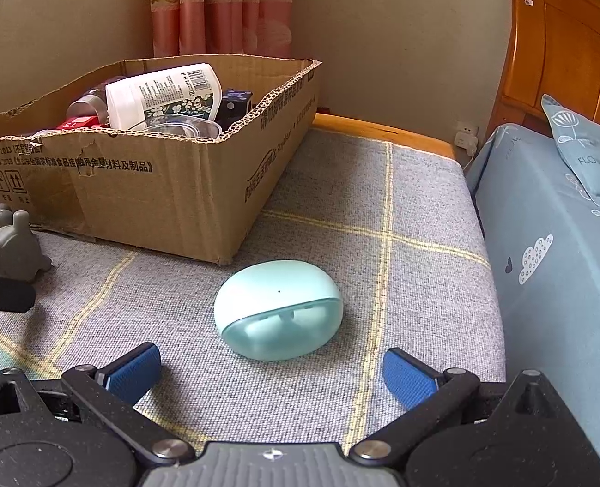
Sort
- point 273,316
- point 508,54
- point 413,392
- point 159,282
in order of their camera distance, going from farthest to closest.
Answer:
point 508,54, point 159,282, point 273,316, point 413,392

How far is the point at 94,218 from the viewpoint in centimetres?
18.1

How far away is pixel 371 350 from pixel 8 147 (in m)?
0.250

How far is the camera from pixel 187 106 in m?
0.230

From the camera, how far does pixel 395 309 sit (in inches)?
6.97

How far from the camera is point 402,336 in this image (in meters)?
0.164

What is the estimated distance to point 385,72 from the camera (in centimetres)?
112.5

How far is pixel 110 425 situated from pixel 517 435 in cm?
8.6

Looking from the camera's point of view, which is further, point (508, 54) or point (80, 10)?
point (508, 54)

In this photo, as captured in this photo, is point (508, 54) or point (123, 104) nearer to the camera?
point (123, 104)

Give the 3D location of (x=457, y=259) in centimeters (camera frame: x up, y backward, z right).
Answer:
(-0.9, -21.4, 10.6)

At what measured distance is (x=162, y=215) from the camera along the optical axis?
169mm

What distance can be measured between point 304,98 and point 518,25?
3.297 feet

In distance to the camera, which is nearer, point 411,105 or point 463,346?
point 463,346

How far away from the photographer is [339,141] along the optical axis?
337 millimetres

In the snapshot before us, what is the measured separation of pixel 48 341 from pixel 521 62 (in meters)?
1.240

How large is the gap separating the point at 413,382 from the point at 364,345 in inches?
2.06

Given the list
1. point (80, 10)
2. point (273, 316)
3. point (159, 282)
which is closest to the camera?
point (273, 316)

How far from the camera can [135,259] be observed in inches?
7.52

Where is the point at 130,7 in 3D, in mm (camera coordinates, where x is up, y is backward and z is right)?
(485, -507, -324)

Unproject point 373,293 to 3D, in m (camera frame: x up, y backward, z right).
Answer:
(-0.027, -0.186, 0.041)

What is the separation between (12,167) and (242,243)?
0.557 feet

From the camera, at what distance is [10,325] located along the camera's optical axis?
141 millimetres
